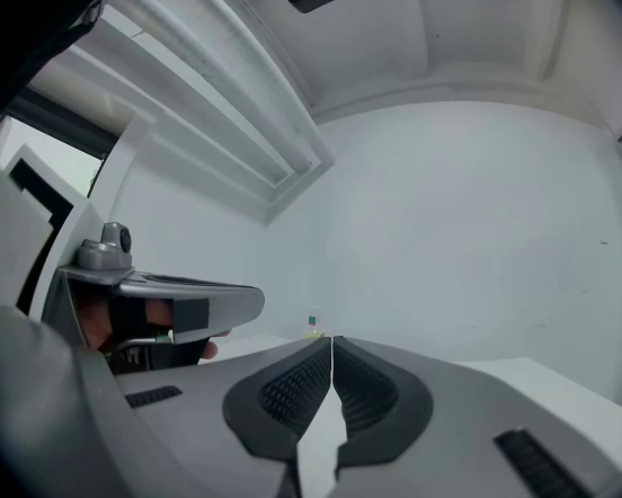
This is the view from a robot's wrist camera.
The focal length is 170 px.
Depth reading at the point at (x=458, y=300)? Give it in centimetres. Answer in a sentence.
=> In camera coordinates, the point at (x=458, y=300) has a depth of 59.2cm.
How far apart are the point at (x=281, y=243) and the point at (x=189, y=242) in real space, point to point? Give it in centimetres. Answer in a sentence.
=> Between the point at (x=281, y=243) and the point at (x=189, y=242), the distance is 57.3cm.
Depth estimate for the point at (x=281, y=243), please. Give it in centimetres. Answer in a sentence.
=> The camera is separated from the point at (x=281, y=243) by 119.6cm.
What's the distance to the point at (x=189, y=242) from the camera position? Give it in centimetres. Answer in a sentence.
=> The depth of the point at (x=189, y=242) is 83.7cm.
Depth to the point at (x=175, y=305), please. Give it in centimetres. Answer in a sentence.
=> Measured from the camera, the point at (x=175, y=305) is 7.7cm away.
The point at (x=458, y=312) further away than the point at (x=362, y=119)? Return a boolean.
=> false
